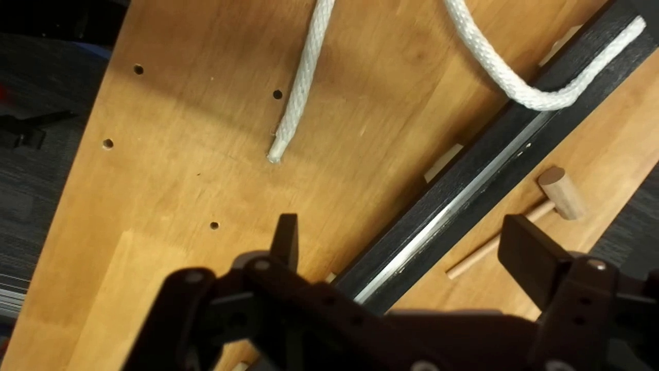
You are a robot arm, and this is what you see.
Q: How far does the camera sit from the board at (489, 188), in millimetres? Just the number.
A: 383
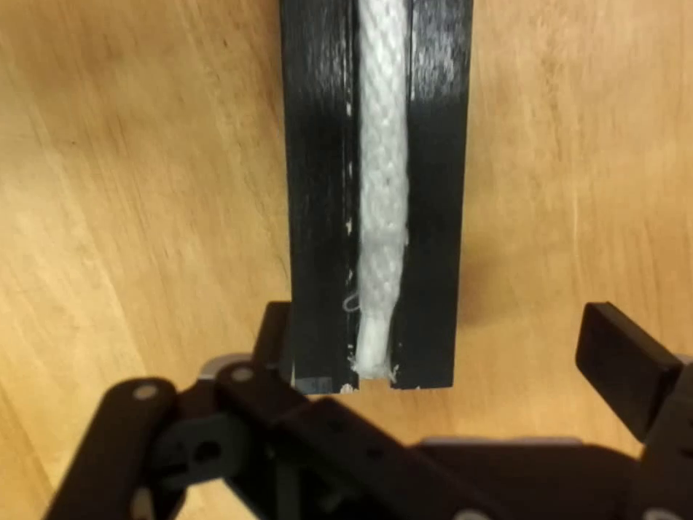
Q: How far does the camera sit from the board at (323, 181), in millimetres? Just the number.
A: 202
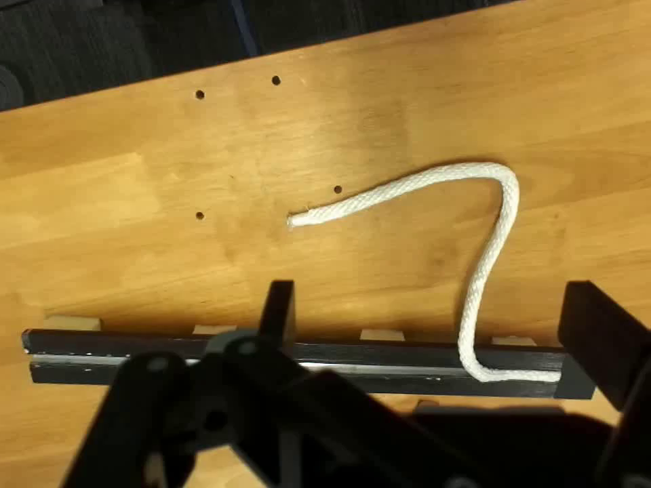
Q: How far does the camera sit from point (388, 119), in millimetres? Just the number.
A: 526
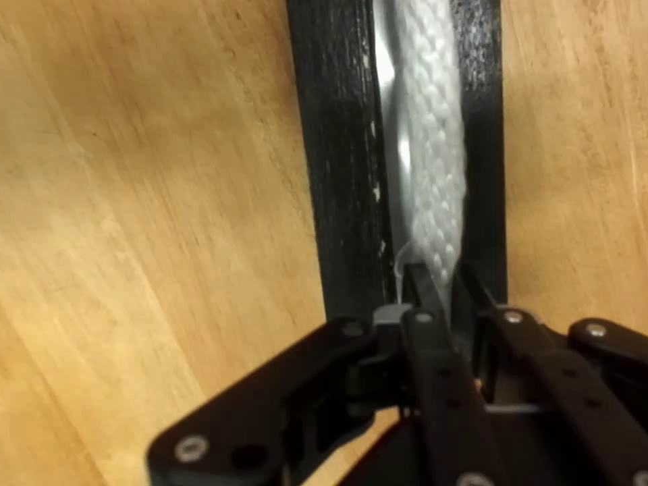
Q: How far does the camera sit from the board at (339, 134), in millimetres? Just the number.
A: 167
